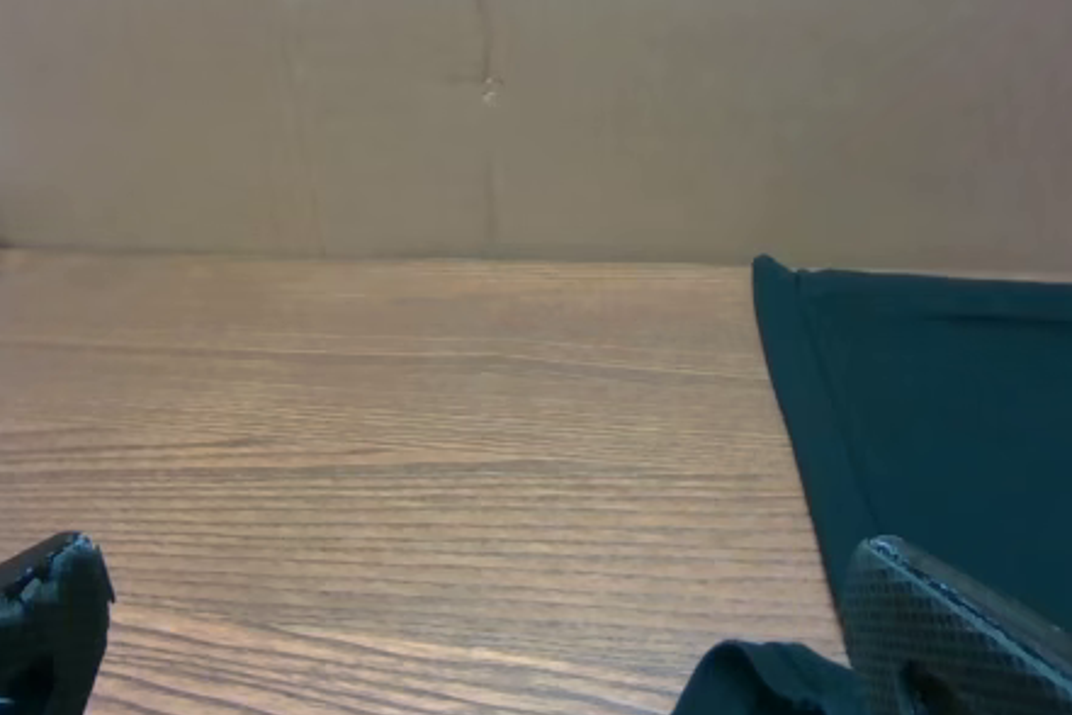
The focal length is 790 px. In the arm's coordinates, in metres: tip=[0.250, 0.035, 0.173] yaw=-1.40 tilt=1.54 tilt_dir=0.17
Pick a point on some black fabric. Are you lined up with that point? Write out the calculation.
Black fabric: at (1024, 414)
Spot straight below the gripper: below the picture
Gap right in the picture: about 0.279 m
Gap up in the picture: about 0.272 m
Picture right, in the arm's axes = (cos(yaw), sin(yaw)) = (cos(-1.40), sin(-1.40)) = (0.170, -0.985)
Picture up, in the arm's axes = (-sin(yaw), cos(yaw)) = (0.985, 0.170)
Move = gap right * picture right + gap up * picture up = 0.279 * (0.170, -0.985) + 0.272 * (0.985, 0.170) = (0.315, -0.229) m
New position = tip + move = (0.250, 0.035) + (0.315, -0.229) = (0.565, -0.194) m
Distance to move = sqrt(0.315^2 + (-0.229)^2) = 0.389 m
Lined up (within 0.02 m)? 0.389 >= 0.02, so no
